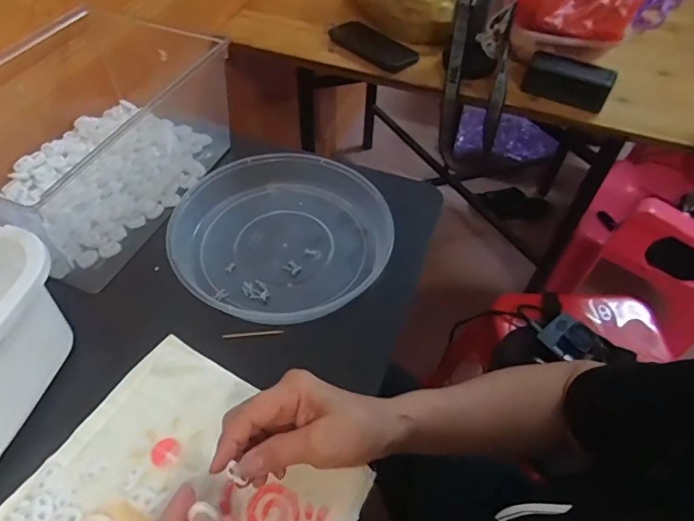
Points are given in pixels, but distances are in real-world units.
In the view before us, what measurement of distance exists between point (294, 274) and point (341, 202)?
0.12 m

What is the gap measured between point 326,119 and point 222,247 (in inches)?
57.29

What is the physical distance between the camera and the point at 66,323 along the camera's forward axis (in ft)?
1.50

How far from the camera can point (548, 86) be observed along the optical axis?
78.9 centimetres

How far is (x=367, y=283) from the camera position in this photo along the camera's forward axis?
503 mm

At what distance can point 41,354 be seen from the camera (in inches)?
17.47

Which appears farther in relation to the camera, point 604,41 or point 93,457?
point 604,41

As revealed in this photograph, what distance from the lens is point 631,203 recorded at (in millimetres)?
1413

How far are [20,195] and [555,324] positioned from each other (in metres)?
0.76

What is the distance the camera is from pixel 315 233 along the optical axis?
557 millimetres

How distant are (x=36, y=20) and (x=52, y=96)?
0.282 ft

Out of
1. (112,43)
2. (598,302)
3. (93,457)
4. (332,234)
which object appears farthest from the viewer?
(598,302)

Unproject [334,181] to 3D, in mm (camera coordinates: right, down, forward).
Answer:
(-15, -97, 591)

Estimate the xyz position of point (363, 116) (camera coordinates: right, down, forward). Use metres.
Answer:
(0.061, -0.548, 1.827)

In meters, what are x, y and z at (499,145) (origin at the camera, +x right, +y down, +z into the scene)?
(0.588, -0.443, 1.842)

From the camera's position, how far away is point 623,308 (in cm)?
87.1

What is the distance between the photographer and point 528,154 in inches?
73.58

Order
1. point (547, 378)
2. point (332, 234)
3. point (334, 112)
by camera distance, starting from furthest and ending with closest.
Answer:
point (334, 112), point (332, 234), point (547, 378)

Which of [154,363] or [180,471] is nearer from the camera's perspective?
[180,471]

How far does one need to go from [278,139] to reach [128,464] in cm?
111.3

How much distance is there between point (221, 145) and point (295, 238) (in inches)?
7.76

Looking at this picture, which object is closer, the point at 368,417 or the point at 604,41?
the point at 368,417

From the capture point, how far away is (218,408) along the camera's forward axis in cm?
42.6
